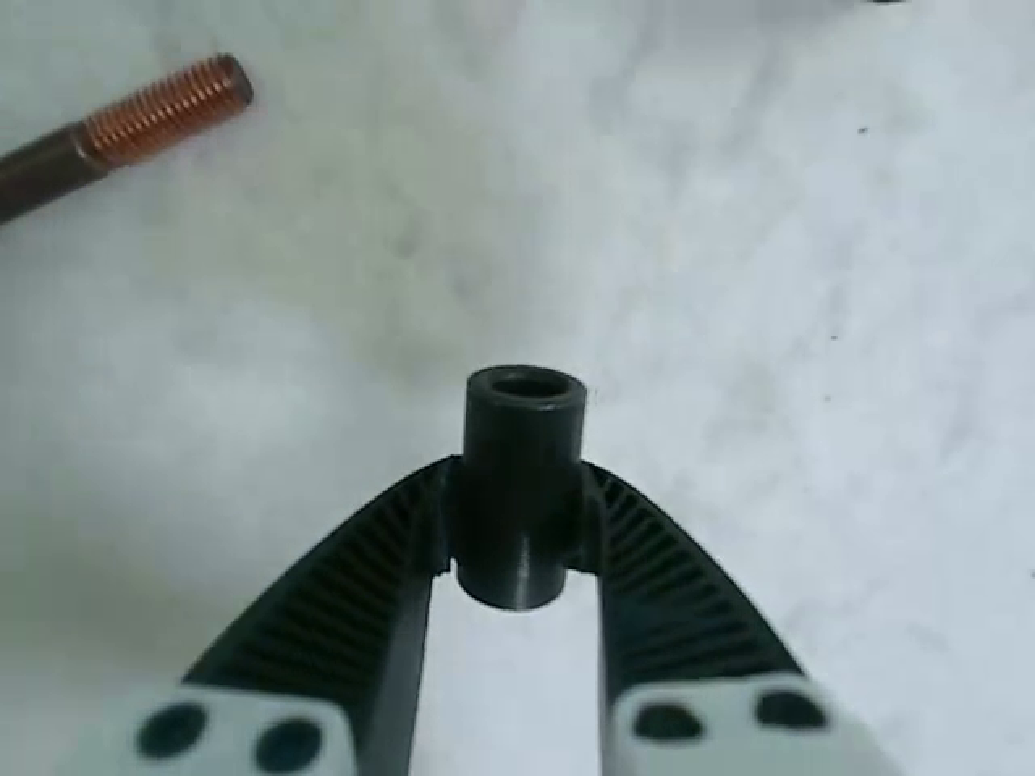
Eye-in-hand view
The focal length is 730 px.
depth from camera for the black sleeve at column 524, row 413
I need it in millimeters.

Approximately 111 millimetres

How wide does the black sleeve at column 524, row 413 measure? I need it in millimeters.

Approximately 21 millimetres

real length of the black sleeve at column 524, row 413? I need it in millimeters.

Approximately 41 millimetres

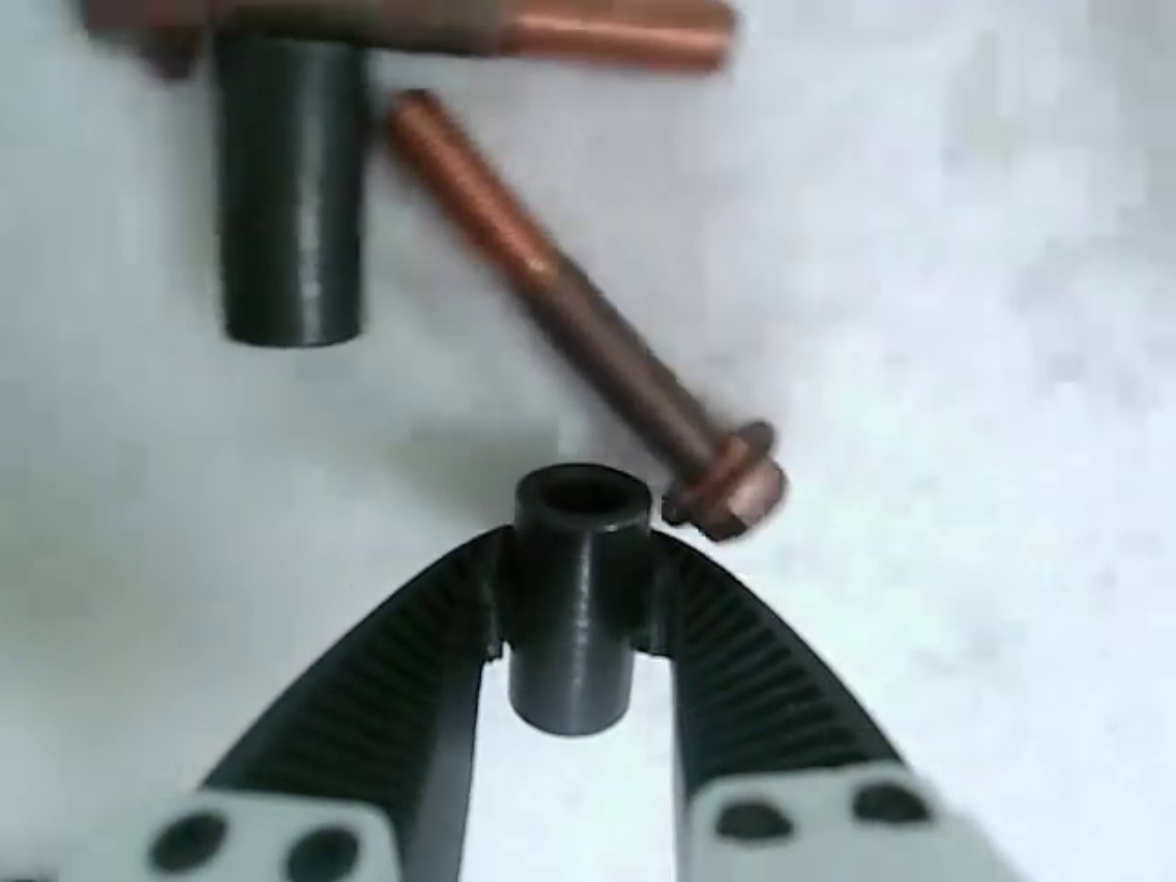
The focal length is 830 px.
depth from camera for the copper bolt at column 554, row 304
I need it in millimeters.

Approximately 112 millimetres

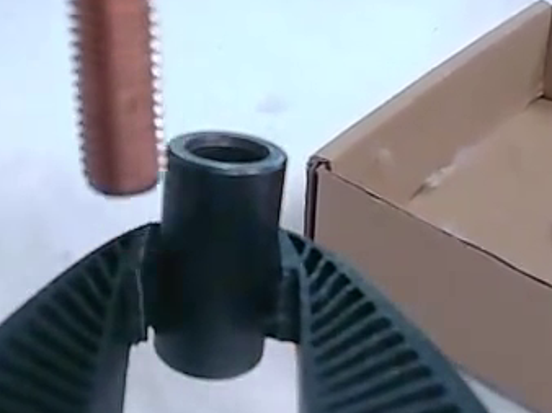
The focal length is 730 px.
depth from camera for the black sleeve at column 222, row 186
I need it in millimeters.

Approximately 113 millimetres

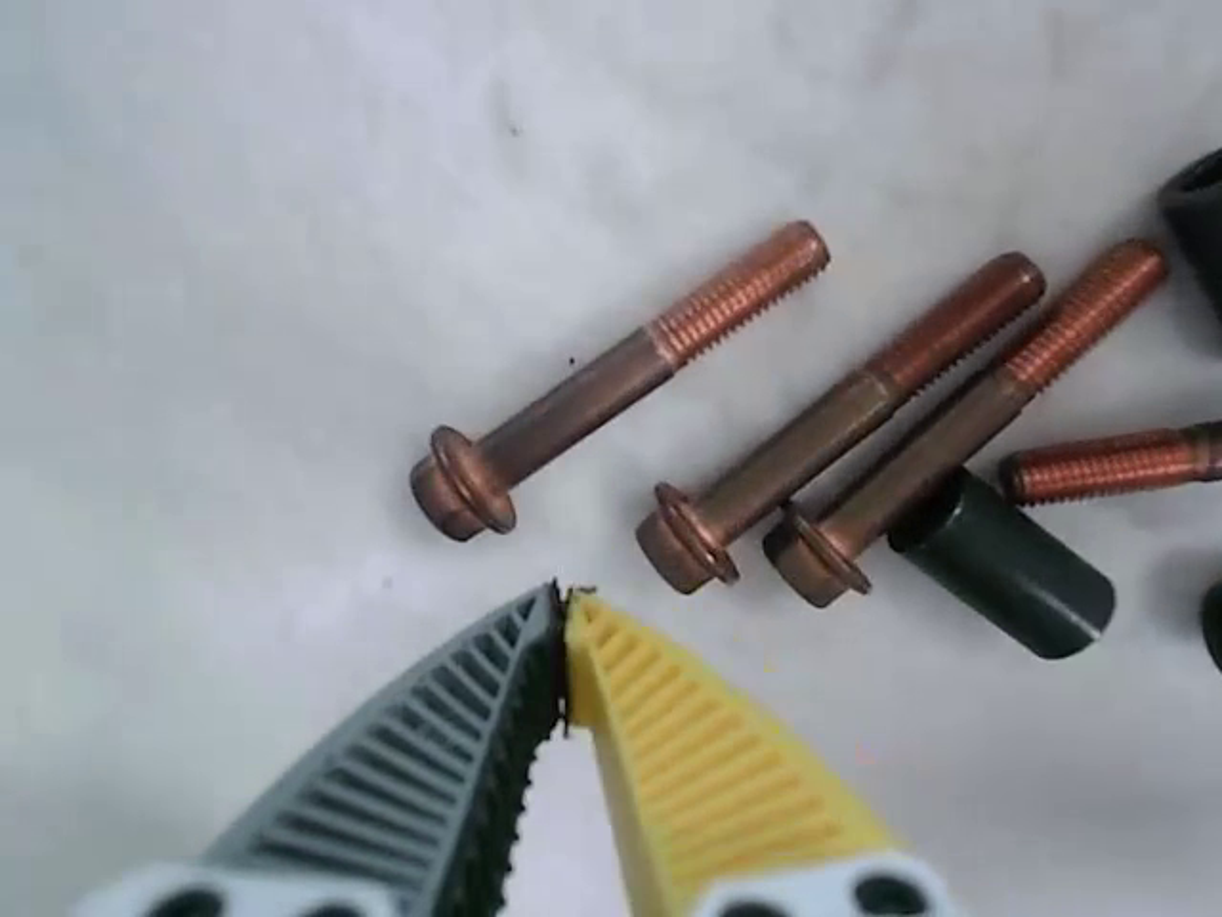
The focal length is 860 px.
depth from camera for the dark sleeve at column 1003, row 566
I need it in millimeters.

Approximately 145 millimetres

